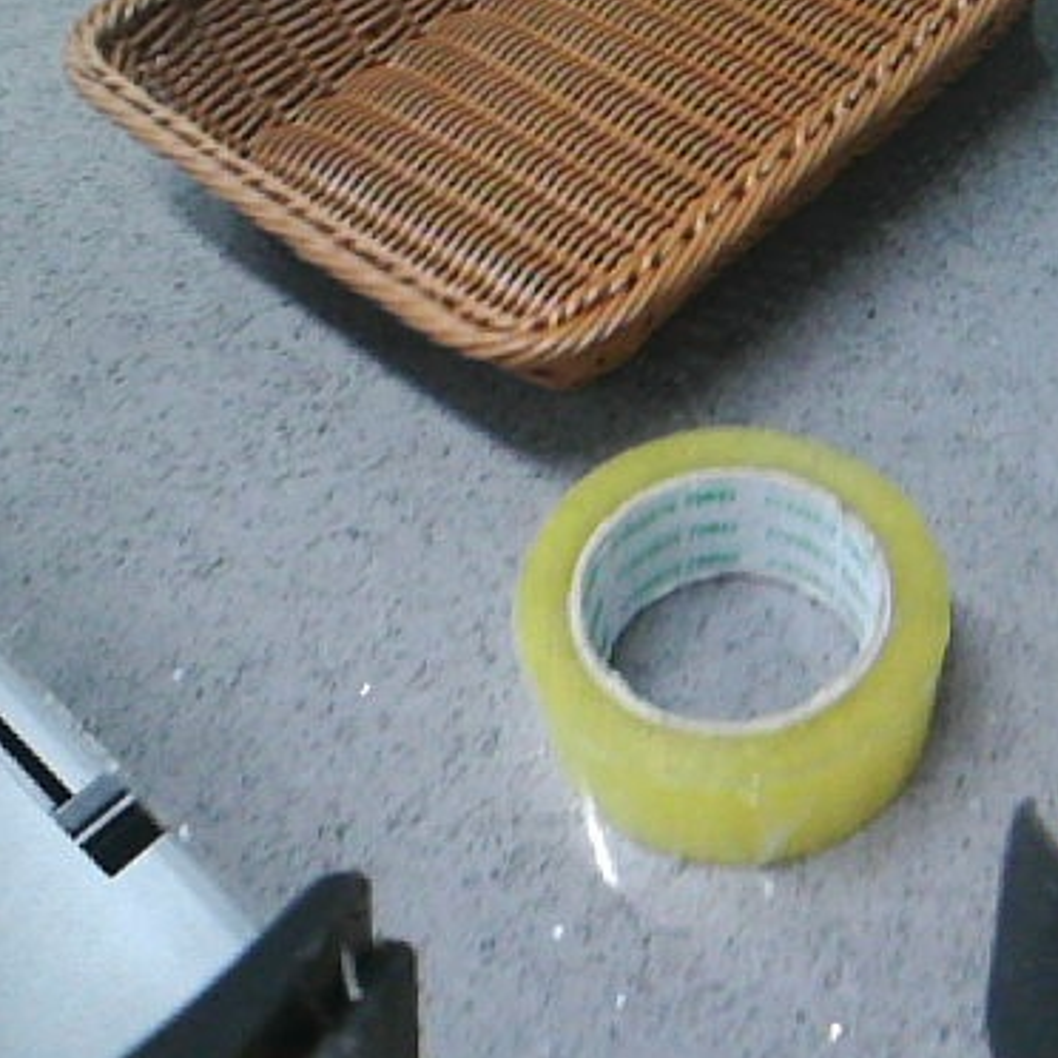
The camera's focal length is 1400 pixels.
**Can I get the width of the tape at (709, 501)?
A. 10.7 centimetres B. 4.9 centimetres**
A

